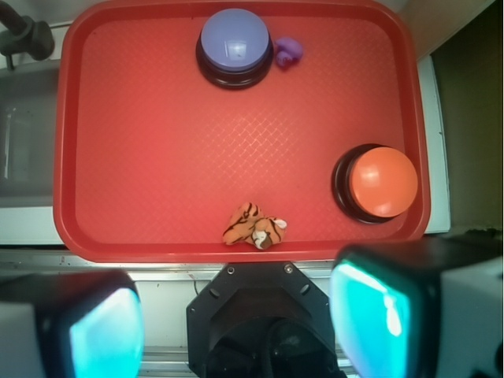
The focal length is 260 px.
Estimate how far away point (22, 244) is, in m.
0.282
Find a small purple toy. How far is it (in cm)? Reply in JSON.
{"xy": [289, 53], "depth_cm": 27.7}
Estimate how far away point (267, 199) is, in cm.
29.0
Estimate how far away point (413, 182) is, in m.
0.252
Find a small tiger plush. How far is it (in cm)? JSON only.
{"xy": [253, 227], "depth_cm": 26.5}
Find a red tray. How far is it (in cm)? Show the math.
Position in the image: (157, 157)
Endpoints: (57, 131), (424, 131)
Apparent size = 424 - 57 = 367 px
True size ≈ 41.1 cm
Distance = focal length × true size / apparent size = 260 × 41.1 / 367 = 29.1 cm
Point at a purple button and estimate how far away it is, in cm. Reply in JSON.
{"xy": [233, 44], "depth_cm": 26.6}
